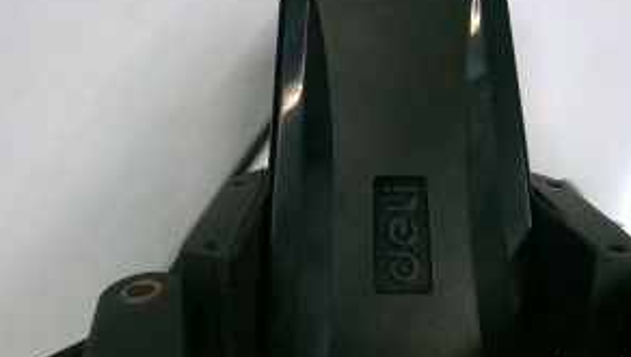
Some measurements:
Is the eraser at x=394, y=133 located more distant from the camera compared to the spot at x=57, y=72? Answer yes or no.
No

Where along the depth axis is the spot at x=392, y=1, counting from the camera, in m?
Approximately 0.090 meters.

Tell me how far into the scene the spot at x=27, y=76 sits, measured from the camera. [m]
Estimated at 0.143 meters.

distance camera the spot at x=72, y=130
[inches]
About 5.4 inches from the camera.

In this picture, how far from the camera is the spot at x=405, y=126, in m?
The depth is 0.081 meters.

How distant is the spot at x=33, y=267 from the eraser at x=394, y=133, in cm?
Around 10.1 centimeters, point to point.

